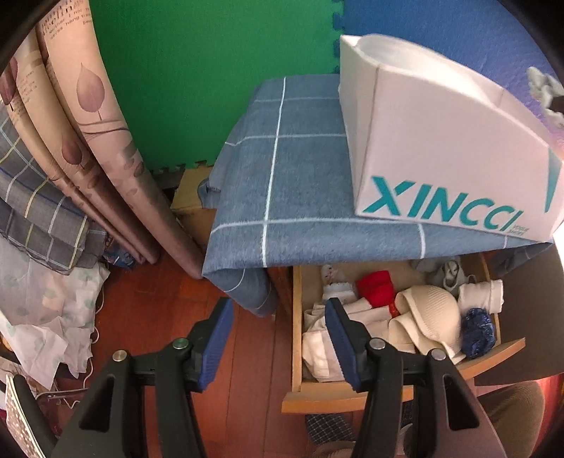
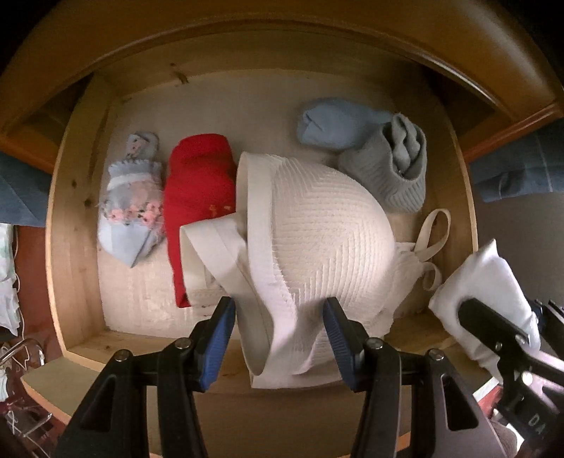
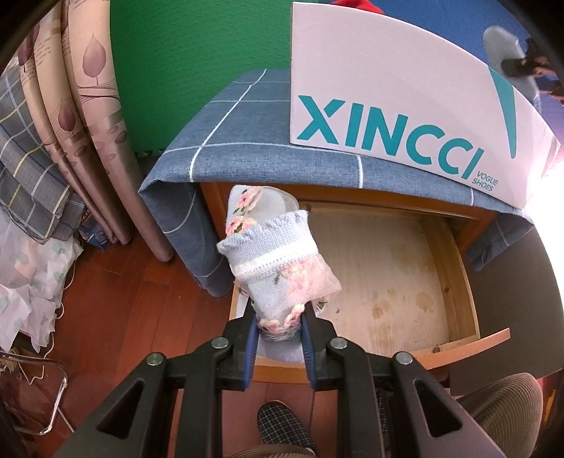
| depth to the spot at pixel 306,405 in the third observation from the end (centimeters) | 17.5 |
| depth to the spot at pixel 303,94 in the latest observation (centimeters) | 12.1 |
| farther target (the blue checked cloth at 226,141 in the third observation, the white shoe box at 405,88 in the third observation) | blue checked cloth |
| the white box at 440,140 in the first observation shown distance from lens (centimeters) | 9.1 |
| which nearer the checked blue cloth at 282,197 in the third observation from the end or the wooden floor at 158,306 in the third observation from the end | checked blue cloth |
